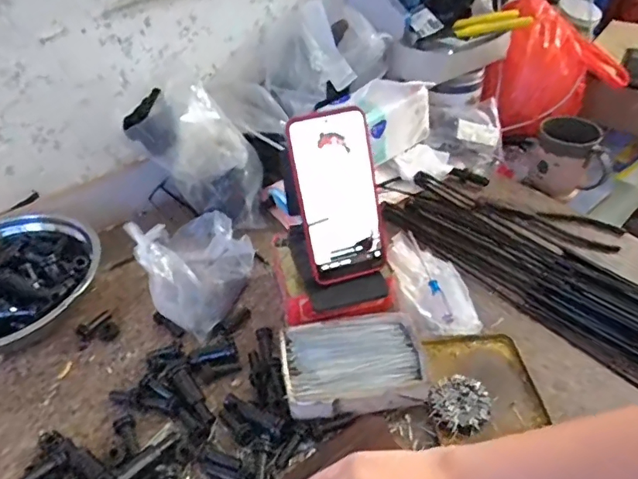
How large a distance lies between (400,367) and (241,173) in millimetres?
326

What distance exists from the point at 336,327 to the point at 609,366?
0.887ft

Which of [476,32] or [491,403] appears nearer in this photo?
[491,403]

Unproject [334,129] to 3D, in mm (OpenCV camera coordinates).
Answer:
(15, -102, 457)

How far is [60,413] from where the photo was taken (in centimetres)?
46.3

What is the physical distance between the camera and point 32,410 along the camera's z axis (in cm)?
46.5

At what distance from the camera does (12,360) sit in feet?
1.682

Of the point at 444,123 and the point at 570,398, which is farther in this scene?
the point at 444,123

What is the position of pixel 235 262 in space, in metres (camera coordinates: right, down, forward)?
(-0.099, 0.027, 0.584)

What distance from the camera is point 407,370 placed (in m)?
0.455

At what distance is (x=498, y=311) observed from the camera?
1.765 ft

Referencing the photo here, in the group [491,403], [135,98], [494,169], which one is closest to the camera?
[491,403]

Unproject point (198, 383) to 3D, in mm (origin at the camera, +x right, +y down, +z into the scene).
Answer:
(-116, 139, 471)

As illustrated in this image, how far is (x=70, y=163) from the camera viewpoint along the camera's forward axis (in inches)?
25.84

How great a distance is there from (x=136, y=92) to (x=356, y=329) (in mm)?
441

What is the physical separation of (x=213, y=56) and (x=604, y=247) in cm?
58.8

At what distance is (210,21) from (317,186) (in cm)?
36.5

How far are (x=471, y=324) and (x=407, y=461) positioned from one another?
0.680ft

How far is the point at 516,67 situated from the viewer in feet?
2.729

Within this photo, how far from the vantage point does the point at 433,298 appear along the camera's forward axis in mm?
518

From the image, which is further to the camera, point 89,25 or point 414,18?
point 414,18

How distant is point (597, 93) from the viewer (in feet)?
2.802

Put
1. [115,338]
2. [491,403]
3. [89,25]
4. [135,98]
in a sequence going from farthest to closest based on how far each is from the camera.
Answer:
[135,98], [89,25], [115,338], [491,403]
